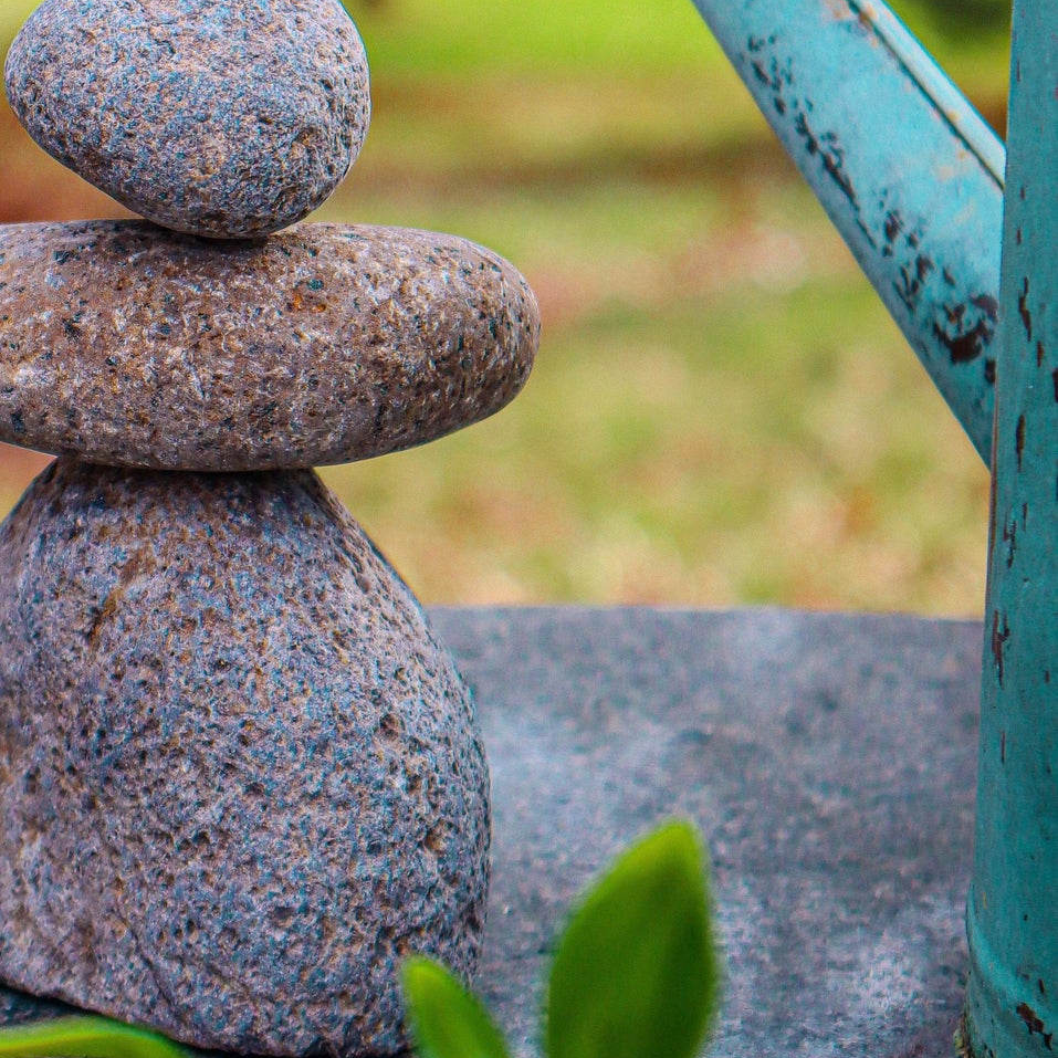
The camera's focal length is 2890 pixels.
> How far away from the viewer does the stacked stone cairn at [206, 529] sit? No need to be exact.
I'd say 65 cm.
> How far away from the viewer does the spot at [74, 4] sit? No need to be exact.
I'd say 62 cm.
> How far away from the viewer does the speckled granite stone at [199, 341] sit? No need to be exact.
I'd say 61 cm.
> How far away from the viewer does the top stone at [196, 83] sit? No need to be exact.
I'd say 60 cm.
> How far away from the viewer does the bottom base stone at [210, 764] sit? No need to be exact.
I'd say 63 cm.
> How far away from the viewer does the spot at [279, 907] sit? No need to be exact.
I'd say 63 cm.
